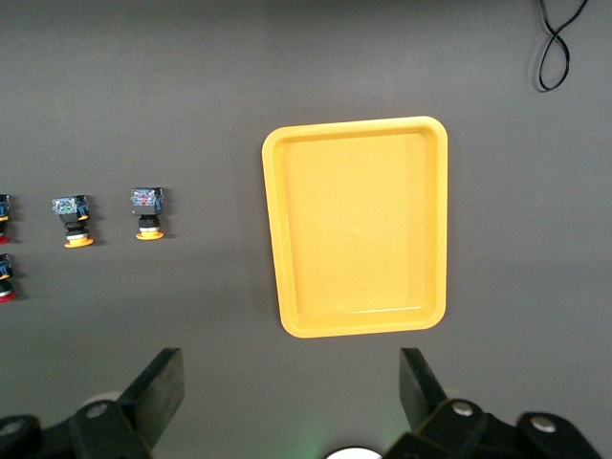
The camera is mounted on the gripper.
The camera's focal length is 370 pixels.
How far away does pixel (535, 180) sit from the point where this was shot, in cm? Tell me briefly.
Pixel (535, 180) sits about 56.6cm away.
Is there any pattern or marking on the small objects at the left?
They have a speckled, multicoloured pattern on their bluish upper parts.
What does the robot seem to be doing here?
It may be getting ready to move the small objects into the tray, but nothing is being held yet.
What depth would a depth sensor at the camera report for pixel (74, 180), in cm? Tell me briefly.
57.1cm.
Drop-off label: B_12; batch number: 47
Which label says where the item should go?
B_12
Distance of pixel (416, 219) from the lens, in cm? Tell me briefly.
About 57.9cm.
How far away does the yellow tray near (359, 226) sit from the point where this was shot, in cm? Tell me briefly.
Close to 58.1cm.
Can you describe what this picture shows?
A yellow tray sits on a plain grey surface with a few small dark objects with coloured ends to its left, a black cord at the top right, and black gripper parts along the bottom edge.
